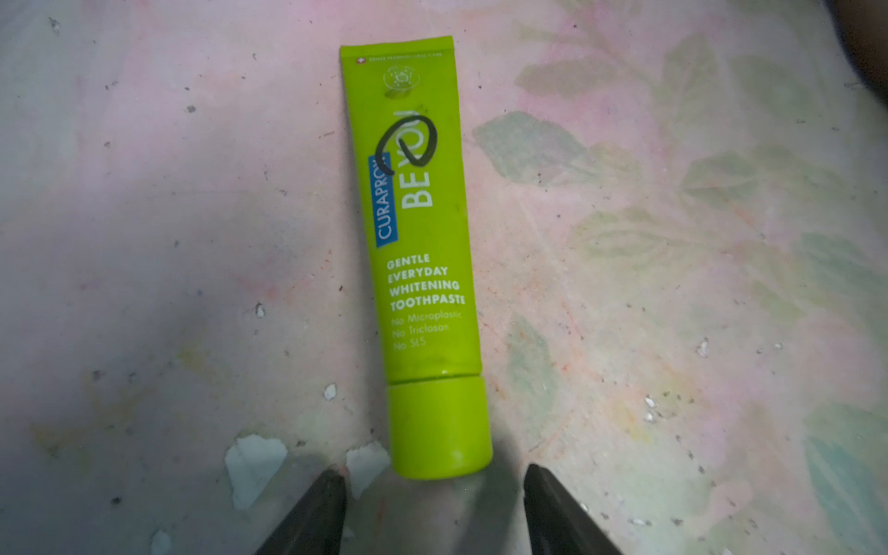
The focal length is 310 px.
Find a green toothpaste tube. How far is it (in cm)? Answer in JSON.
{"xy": [417, 250], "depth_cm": 9.4}
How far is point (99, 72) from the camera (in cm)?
11.6
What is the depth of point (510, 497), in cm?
10.0
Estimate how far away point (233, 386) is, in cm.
10.1
